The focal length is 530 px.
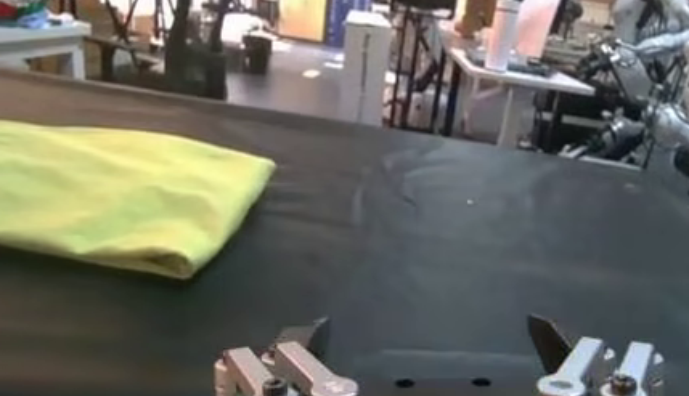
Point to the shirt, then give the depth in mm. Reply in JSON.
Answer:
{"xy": [74, 188], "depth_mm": 400}

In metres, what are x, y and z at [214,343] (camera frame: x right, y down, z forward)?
(-0.068, 0.077, 0.288)

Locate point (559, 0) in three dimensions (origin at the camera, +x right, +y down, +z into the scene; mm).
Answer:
(941, -863, 2218)

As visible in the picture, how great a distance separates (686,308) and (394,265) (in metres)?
0.219

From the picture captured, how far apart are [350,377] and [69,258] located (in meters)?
0.200

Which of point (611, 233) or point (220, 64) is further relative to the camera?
point (220, 64)

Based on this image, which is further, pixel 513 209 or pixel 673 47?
pixel 673 47

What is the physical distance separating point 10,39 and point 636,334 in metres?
1.246

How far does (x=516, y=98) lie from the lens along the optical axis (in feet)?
5.003

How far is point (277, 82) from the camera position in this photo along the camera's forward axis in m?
4.877

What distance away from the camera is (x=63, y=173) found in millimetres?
412

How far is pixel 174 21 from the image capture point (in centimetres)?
196.5

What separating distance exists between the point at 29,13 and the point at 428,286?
1.195m

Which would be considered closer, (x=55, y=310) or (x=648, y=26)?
(x=55, y=310)

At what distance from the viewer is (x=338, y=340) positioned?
0.299 m

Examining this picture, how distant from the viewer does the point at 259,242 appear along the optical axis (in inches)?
15.67

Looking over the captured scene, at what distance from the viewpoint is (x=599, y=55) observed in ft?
8.036

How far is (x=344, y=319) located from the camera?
31.9 cm
